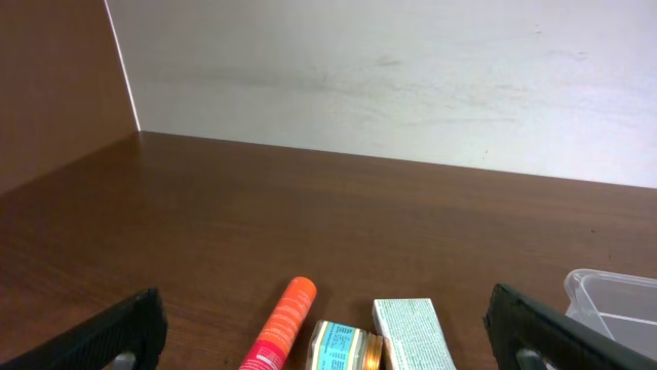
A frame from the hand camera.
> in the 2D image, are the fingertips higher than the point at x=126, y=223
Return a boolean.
false
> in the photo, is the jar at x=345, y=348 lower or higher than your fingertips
lower
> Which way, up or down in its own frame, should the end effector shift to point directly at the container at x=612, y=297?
down
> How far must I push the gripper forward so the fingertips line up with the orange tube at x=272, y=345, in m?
0.098 m
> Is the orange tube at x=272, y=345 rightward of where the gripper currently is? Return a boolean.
false
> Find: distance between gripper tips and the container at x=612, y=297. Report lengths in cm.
30.5 cm
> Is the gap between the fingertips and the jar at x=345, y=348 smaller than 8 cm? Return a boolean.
false
